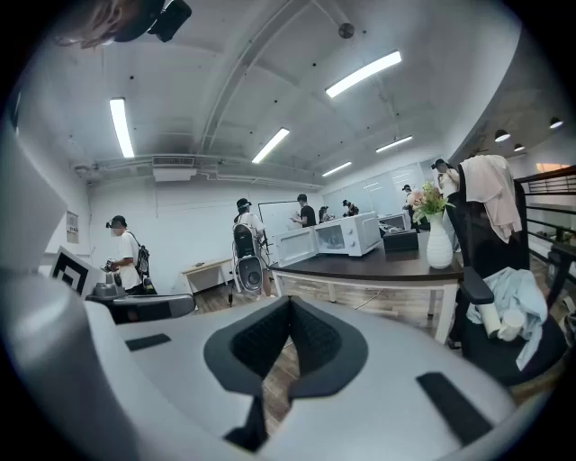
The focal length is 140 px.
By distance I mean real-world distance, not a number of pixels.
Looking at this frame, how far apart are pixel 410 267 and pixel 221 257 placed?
3.97 m

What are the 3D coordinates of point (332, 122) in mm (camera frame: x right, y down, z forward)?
(1264, -3253, 3344)

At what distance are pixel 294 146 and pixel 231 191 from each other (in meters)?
2.68

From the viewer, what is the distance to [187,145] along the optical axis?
2.50 m

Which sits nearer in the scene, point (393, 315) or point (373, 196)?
point (393, 315)

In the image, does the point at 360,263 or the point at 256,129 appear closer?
the point at 360,263

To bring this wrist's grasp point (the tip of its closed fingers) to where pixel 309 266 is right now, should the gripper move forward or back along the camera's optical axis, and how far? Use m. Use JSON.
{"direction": "forward", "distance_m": 0.787}

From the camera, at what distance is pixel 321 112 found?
2890mm

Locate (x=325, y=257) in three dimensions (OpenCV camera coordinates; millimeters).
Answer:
(269, 204, 1015)

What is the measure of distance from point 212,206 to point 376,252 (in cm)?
403.5

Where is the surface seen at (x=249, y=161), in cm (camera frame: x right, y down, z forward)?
(-106.2, -180.5, 326.1)

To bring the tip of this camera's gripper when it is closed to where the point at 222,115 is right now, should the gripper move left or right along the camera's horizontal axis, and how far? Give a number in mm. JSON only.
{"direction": "left", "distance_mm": 1312}

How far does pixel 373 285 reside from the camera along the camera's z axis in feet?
1.76

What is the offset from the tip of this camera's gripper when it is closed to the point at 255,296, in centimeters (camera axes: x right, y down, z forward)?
(-66.0, 120.3, 228.2)

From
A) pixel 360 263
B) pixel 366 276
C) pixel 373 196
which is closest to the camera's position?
pixel 366 276

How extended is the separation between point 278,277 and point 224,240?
3074mm

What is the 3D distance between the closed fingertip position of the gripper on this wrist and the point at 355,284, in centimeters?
63.6

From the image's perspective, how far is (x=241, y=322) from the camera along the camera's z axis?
6.4 cm

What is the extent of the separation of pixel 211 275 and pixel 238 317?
4.01m

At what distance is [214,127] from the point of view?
7.625 ft

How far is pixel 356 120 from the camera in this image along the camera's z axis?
331.8 centimetres

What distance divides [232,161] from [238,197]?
1.11 m

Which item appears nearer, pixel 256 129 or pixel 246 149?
pixel 256 129

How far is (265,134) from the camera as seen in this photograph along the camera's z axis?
3395 mm

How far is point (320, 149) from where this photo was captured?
4851mm

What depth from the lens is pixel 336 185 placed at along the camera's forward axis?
612.3 centimetres

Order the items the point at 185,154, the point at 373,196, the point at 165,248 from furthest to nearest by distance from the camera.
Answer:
the point at 373,196 → the point at 165,248 → the point at 185,154
